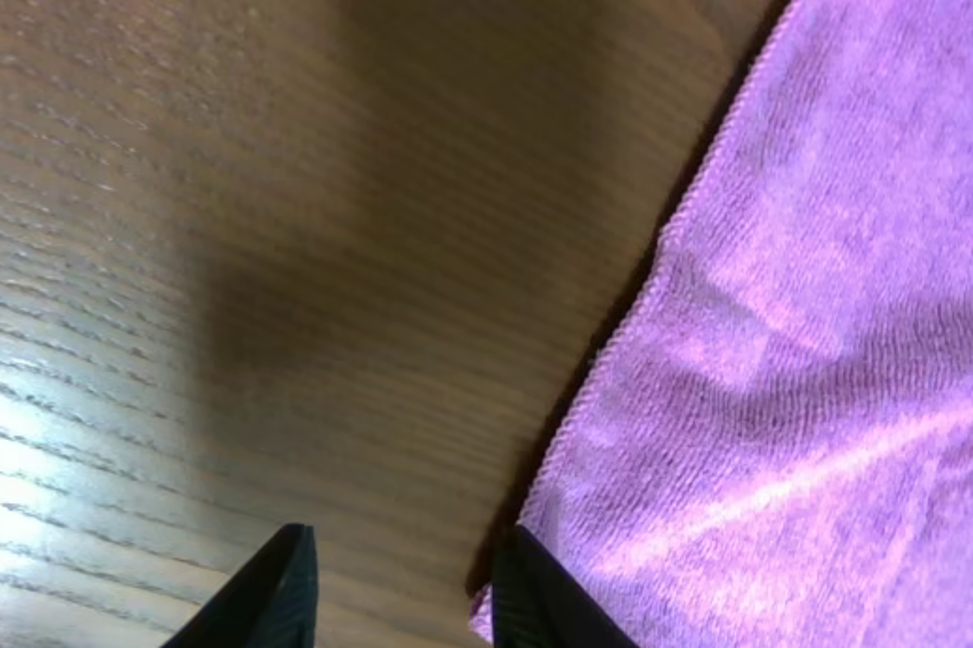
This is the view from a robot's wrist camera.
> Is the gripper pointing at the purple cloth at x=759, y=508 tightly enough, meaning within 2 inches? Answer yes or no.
No.
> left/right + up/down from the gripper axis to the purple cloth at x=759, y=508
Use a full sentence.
To line the gripper up with the purple cloth at x=759, y=508 in its own frame, it should move 10.9 centimeters to the right and 5.4 centimeters down.
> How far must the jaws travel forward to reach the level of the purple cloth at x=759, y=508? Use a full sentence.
In the gripper's forward direction, the gap from the tips to the purple cloth at x=759, y=508 measures 7.1 centimeters.
